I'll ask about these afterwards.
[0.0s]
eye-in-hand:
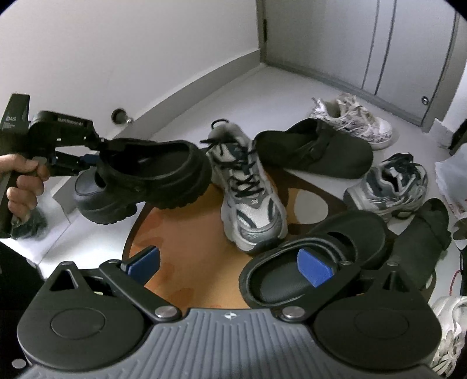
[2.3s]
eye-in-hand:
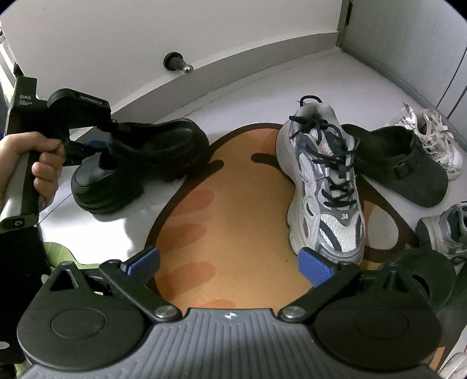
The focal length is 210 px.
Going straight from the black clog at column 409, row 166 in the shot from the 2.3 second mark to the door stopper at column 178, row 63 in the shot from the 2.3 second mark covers 464 mm.
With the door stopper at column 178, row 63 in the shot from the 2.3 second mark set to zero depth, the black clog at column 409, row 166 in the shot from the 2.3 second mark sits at -80 mm.
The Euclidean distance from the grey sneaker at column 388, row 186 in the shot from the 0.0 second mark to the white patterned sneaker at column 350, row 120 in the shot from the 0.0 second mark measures 225 mm.
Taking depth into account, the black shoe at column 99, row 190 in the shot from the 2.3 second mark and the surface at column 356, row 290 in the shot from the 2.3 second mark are 321 mm apart.
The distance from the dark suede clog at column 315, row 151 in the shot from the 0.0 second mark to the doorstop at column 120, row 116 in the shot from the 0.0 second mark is 464 mm.
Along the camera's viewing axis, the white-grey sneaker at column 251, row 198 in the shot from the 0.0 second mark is 336 mm out.
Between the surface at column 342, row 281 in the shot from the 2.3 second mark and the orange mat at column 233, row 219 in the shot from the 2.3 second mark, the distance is 255 mm.
